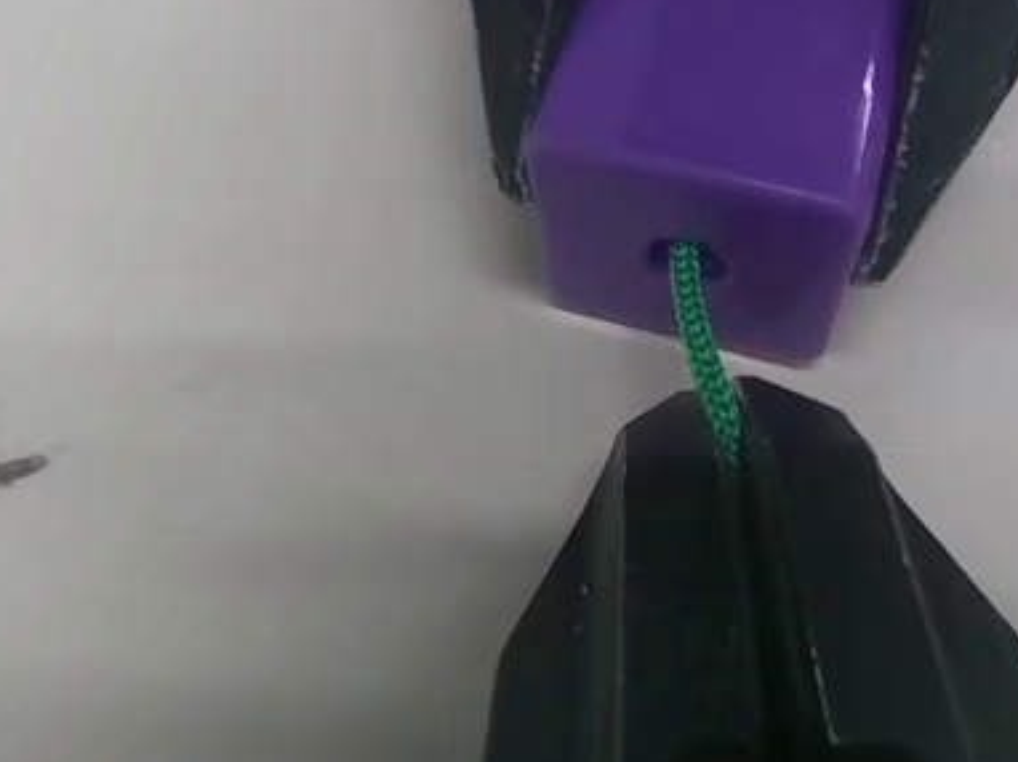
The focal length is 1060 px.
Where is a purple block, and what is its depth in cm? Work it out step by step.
Pixel: (718, 102)
Edge pixels: (547, 92), (880, 162)
Size in the image = √((880 - 547)² + (162 - 92)²) = 340 px
Physical size ≈ 2.8 cm
Distance from the camera = focal length · physical size / size in the image = 1060 · 2.8 / 340 = 8.7 cm
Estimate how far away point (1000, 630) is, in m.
0.067
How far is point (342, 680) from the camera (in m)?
0.096
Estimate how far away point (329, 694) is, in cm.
9.5
